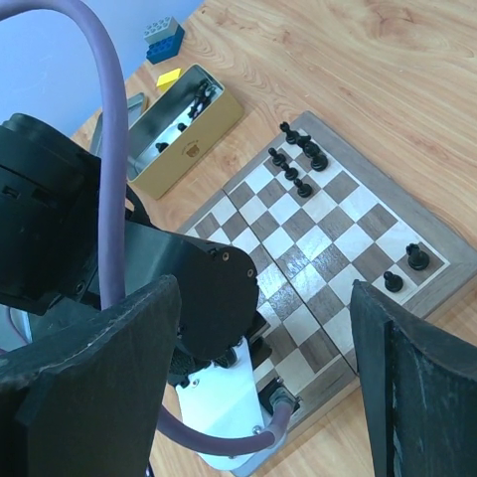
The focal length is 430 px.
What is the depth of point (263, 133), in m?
0.58
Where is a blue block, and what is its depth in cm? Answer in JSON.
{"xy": [162, 50], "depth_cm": 80.0}
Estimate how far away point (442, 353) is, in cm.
8.1
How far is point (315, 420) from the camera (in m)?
0.37
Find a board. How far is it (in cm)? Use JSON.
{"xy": [323, 240], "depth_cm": 43.1}
